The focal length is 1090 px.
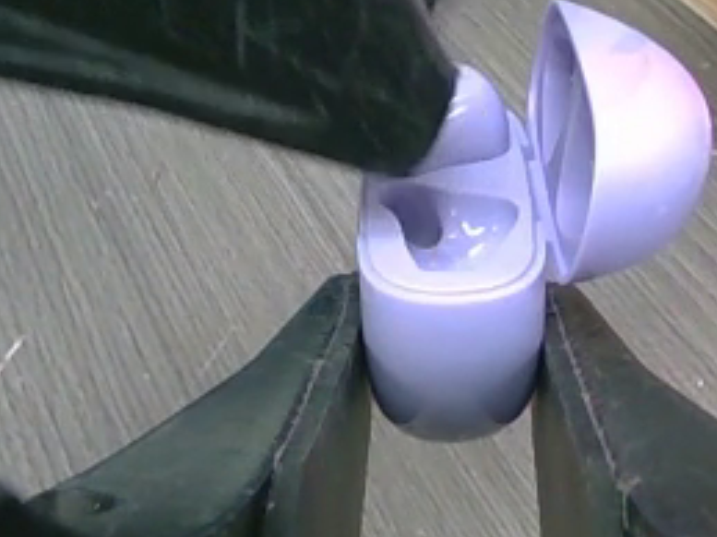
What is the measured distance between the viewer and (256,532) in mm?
73

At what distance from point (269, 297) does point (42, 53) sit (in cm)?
24.9

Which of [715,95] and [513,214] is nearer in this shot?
[513,214]

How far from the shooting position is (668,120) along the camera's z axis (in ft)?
0.359

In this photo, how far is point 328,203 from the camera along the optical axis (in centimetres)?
37.9

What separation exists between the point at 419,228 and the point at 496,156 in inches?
0.66

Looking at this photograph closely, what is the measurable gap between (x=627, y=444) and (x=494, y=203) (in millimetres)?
40

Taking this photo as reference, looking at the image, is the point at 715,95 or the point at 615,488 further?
the point at 715,95

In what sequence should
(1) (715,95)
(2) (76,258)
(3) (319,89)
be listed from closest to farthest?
(3) (319,89)
(2) (76,258)
(1) (715,95)

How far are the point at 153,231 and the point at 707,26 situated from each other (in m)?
0.255

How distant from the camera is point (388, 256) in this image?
4.52 inches

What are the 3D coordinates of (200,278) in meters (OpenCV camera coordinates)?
(-0.049, 0.002, 0.354)

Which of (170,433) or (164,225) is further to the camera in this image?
(164,225)

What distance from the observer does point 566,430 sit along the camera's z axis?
0.312 ft

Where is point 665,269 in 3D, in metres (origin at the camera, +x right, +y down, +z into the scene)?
(0.103, 0.000, 0.359)

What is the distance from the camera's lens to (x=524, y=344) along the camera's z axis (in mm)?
115

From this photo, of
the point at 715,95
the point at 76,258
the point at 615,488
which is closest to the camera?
the point at 615,488

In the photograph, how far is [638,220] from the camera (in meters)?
0.109

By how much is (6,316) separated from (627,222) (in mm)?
270

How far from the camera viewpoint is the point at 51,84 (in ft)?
0.338

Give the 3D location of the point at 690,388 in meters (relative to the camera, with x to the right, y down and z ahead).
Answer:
(0.101, 0.036, 0.325)

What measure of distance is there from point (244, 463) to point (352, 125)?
0.038 meters

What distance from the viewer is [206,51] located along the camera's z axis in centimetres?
10.4
